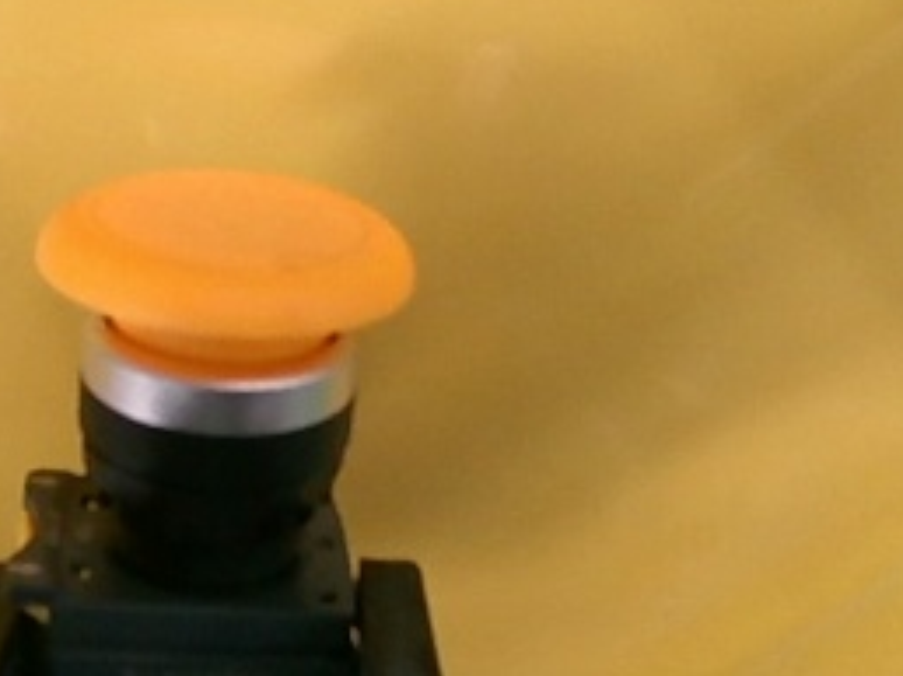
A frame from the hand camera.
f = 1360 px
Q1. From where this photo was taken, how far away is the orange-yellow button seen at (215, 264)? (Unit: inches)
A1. 5.4 inches

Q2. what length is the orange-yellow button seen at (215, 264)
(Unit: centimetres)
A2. 3.9 centimetres

